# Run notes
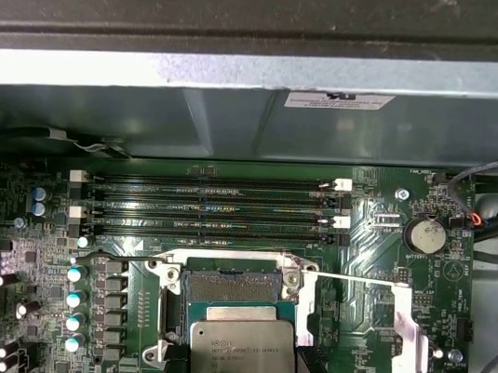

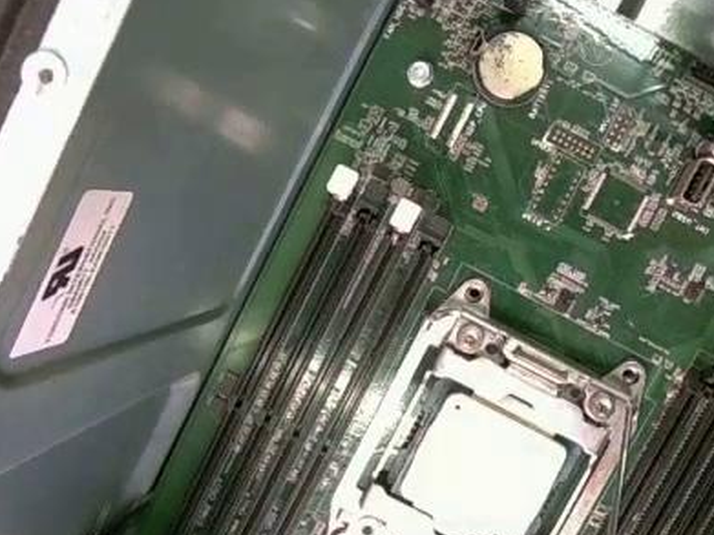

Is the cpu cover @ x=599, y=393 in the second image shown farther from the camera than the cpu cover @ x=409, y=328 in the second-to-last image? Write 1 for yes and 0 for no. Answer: 1
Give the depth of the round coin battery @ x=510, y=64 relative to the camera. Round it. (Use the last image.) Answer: 8 inches
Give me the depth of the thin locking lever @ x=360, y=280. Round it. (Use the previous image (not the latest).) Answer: 9 inches
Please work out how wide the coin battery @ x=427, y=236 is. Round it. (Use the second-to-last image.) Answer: 1 inch
